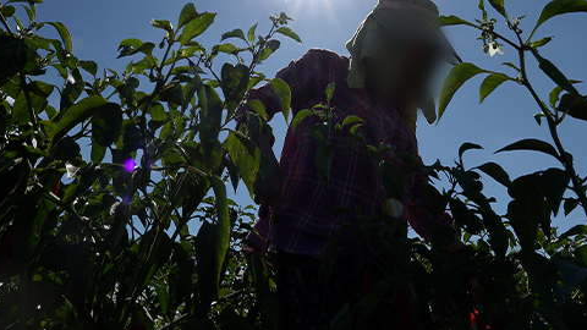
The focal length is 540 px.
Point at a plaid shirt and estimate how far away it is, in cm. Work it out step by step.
Location: (346, 161)
Edges: (319, 257), (332, 51)
Size in the image = √((332 − 319)² + (257 − 51)²) = 206 px
True size ≈ 53.7 cm
Distance from the camera = focal length × true size / size in the image = 540 × 53.7 / 206 = 140.8 cm
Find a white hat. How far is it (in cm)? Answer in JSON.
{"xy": [400, 28], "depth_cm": 152.1}
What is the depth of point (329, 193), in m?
1.355
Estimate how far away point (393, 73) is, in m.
1.562
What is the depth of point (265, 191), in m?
1.139
